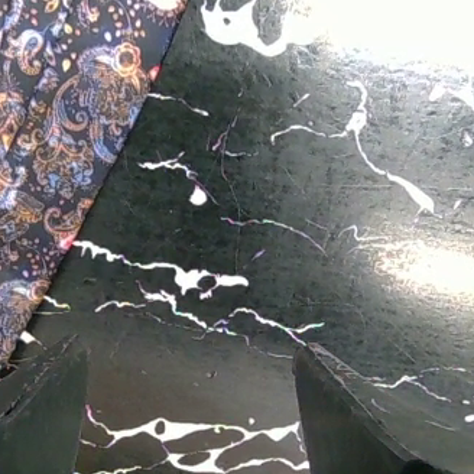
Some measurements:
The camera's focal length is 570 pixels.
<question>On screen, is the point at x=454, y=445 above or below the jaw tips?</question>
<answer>below</answer>
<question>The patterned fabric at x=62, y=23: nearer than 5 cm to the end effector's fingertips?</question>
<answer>no</answer>
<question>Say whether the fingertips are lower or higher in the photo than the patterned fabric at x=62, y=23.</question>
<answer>lower</answer>
